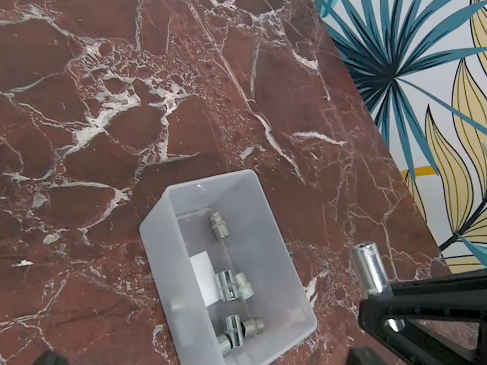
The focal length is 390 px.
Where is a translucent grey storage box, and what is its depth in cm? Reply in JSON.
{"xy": [175, 229], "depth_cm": 30.2}
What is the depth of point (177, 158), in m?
0.428
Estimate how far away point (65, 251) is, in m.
0.318
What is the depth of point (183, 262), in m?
0.298
